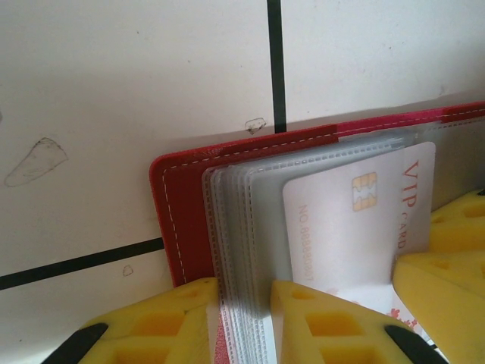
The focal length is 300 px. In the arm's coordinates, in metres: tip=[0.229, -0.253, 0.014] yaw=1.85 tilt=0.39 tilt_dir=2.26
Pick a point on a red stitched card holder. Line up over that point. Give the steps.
Red stitched card holder: pixel (182, 227)
Where the gripper would land: (245, 293)
Error right in the picture ~ -0.017 m
Error up in the picture ~ 0.024 m
Picture right, in the arm's axes = (cos(yaw), sin(yaw)) = (cos(1.85), sin(1.85)) = (-0.276, 0.961)
Picture up, in the arm's axes = (-sin(yaw), cos(yaw)) = (-0.961, -0.276)
Move = error right * picture right + error up * picture up = -0.017 * (-0.276, 0.961) + 0.024 * (-0.961, -0.276) = (-0.018, -0.023) m
Target = tip + move = (0.229, -0.253) + (-0.018, -0.023) = (0.211, -0.276) m
Distance to move = sqrt((-0.018)**2 + (-0.023)**2) = 0.029 m
Lined up already (within 0.02 m)? 0.029 >= 0.02, so no
